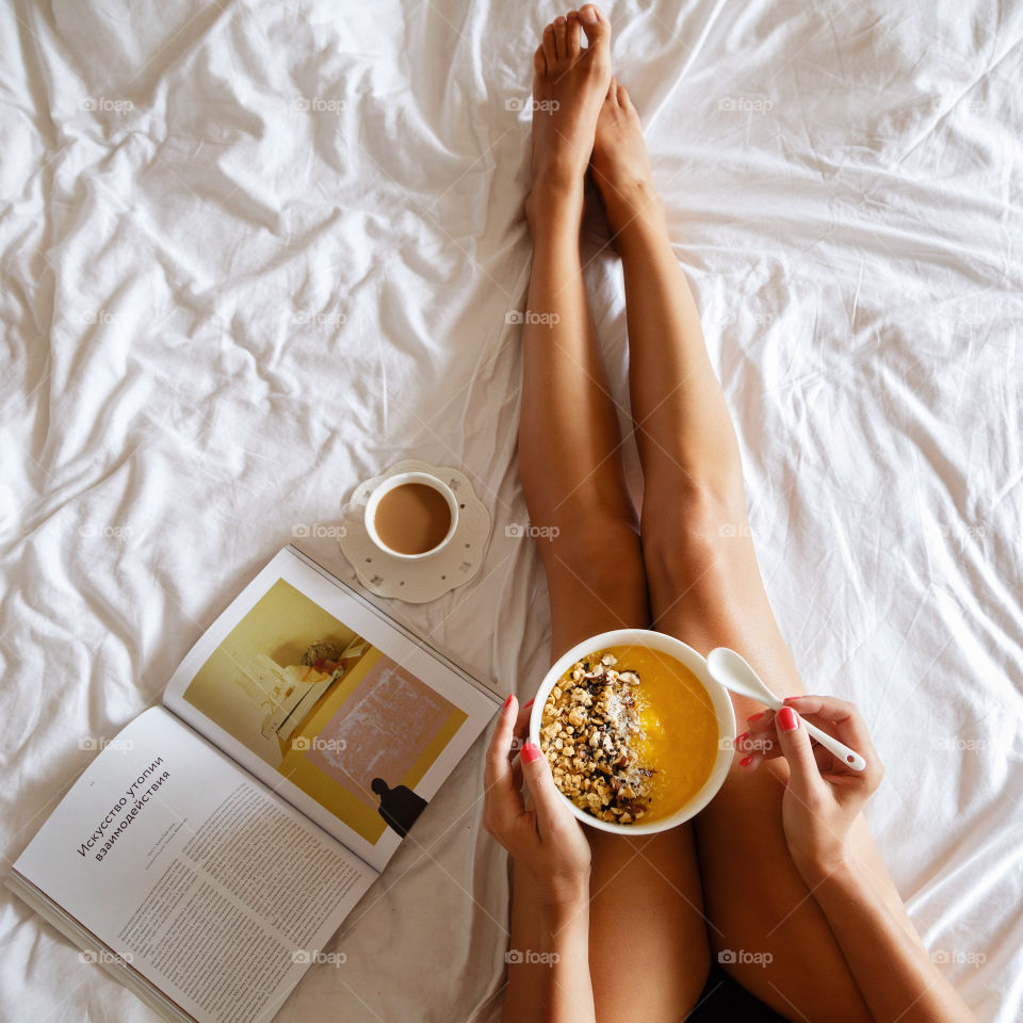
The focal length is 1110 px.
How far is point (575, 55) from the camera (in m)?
1.103
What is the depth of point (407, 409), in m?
1.065
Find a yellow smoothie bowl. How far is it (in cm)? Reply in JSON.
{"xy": [634, 731], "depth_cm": 85.8}
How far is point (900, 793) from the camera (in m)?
0.969
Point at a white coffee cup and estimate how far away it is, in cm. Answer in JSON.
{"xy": [400, 483], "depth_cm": 101.5}
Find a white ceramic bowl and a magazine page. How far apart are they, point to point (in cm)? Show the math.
White ceramic bowl: at (711, 691), depth ≈ 84.9 cm
Magazine page: at (329, 704), depth ≈ 99.8 cm
Gap in the image plane ≈ 31.8 cm
Depth gap = 99.8 - 84.9 = 14.9 cm
Distance = √(gap in the image plane² + depth gap²) = √(31.8² + 14.9²) = 35.1 cm
